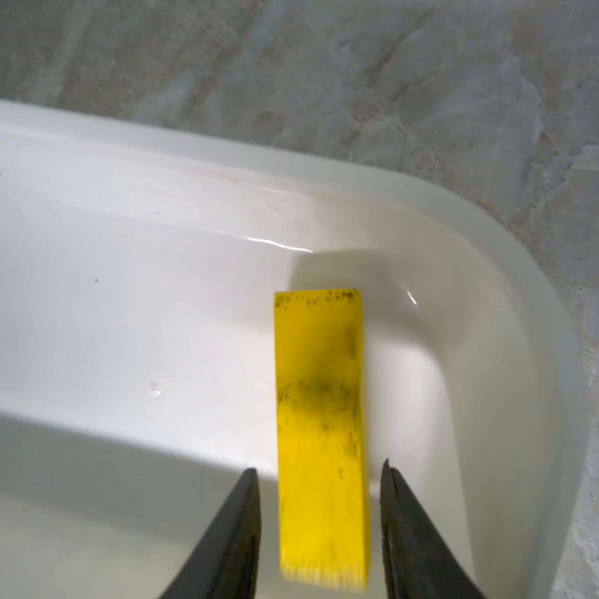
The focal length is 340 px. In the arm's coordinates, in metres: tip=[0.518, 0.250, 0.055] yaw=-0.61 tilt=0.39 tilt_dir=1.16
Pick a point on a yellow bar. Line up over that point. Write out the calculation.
Yellow bar: pixel (321, 395)
Where the gripper would land: (318, 459)
Gap right in the image ≈ 0.001 m
Gap up in the image ≈ 0.020 m
Image right, in the arm's axes = (cos(yaw), sin(yaw)) = (cos(-0.61), sin(-0.61)) = (0.820, -0.573)
Image up, in the arm's axes = (-sin(yaw), cos(yaw)) = (0.573, 0.820)
Move = gap right · image right + gap up · image up = 0.001 · (0.820, -0.573) + 0.020 · (0.573, 0.820) = (0.012, 0.016) m
New position = tip + move = (0.518, 0.250) + (0.012, 0.016) = (0.530, 0.266) m
Length of the move = √(0.012² + 0.016²) = 0.02000 m
Already lined up (within 0.02 m)? 0.02000 ≥ 0.02, so no
